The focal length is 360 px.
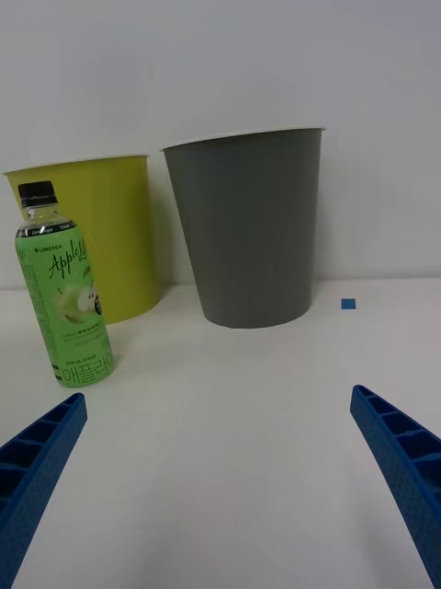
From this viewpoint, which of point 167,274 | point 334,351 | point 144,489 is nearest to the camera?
point 144,489

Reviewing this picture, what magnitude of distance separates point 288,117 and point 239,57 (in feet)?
0.36

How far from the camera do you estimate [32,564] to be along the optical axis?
0.21 meters

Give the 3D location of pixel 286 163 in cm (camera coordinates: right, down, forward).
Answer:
(7.2, -14.2, 38.8)

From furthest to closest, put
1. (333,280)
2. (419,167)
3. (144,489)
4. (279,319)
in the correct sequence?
(333,280) → (419,167) → (279,319) → (144,489)

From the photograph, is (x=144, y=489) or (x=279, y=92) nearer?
(x=144, y=489)

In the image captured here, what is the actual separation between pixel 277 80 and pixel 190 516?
0.54 m

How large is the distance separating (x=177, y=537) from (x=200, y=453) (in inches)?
2.61

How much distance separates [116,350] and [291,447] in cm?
26.4

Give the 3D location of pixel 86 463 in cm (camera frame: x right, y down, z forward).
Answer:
(-10.2, 12.9, 27.6)

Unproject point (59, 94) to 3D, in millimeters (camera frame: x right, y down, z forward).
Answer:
(-262, -329, 585)

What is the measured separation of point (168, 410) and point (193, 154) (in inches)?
10.46

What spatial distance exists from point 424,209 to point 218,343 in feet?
1.22

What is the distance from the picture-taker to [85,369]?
0.37 m

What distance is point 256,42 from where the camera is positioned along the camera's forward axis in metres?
0.50

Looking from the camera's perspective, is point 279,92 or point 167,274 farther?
point 167,274

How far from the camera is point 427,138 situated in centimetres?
49.8

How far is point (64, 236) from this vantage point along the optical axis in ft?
1.10

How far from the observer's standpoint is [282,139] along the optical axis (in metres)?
0.37

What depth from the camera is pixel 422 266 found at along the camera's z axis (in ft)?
1.85

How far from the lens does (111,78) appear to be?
55.8 centimetres

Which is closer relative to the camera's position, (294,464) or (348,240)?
(294,464)

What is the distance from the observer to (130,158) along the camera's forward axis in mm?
488
